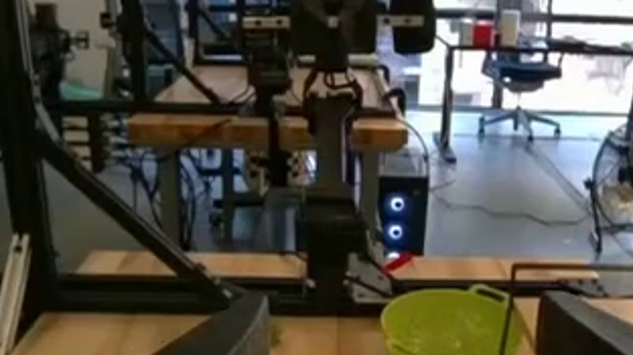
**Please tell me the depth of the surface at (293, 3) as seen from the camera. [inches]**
approx. 23.5 inches

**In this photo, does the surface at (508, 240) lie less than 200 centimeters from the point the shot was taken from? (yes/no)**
no

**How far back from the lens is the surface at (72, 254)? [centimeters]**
approx. 109.1 centimeters

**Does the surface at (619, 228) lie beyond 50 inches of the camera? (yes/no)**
yes

